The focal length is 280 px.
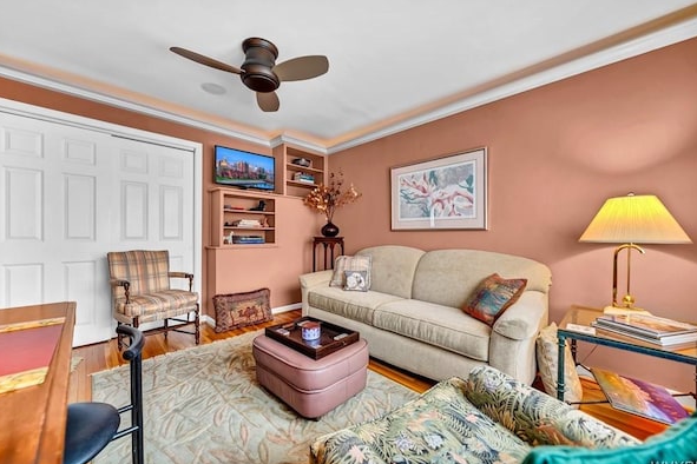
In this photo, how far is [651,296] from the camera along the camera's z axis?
194cm

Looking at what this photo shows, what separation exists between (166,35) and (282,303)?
3.17 meters

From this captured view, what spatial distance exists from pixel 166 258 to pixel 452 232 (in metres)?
3.10

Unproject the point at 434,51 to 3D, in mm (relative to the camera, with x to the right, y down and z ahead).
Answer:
(662, -1401, 2158)

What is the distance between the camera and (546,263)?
7.82 ft

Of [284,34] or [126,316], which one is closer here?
[284,34]

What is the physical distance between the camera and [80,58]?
2.22 m

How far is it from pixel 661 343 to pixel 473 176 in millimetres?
1812

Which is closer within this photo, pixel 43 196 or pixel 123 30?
pixel 123 30

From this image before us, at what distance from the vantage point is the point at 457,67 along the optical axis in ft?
7.80

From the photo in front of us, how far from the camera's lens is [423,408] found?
3.69 ft

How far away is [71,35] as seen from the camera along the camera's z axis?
6.42ft

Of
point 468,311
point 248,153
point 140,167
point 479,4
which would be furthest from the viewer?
point 248,153

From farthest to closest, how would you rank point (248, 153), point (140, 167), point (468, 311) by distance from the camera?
1. point (248, 153)
2. point (140, 167)
3. point (468, 311)

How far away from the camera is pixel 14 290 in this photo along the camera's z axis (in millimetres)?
2372

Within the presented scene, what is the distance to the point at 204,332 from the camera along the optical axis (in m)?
3.10

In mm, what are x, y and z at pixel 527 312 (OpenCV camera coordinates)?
(1146, 517, 1810)

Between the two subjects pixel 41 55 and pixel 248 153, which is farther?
pixel 248 153

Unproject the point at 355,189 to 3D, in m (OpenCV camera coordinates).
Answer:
(0.09, -0.61, 3.97)

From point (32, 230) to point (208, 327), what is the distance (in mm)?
1826

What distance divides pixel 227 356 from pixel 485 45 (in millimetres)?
3288

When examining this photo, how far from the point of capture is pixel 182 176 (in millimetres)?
3311

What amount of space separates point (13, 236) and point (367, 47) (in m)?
3.37
